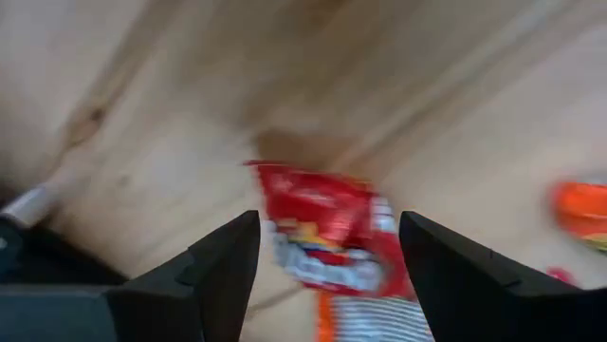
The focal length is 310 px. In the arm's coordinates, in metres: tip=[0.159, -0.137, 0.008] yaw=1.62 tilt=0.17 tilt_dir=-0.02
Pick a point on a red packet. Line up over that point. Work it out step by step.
Red packet: at (326, 233)
Where the gripper would land: (333, 227)
Gap right in the picture ≈ -0.004 m
Gap up in the picture ≈ 0.005 m
Picture right, in the arm's axes = (cos(yaw), sin(yaw)) = (cos(1.62), sin(1.62)) = (-0.049, 0.999)
Picture up, in the arm's axes = (-sin(yaw), cos(yaw)) = (-0.999, -0.049)
Move = gap right × picture right + gap up × picture up = -0.004 × (-0.049, 0.999) + 0.005 × (-0.999, -0.049) = (-0.005, -0.004) m
Goal = tip + move = (0.159, -0.137) + (-0.005, -0.004) = (0.154, -0.141) m
Distance to move = √((-0.005)² + (-0.004)²) = 0.006 m
Lined up before the move (within 0.02 m)? 0.006 < 0.02, so yes
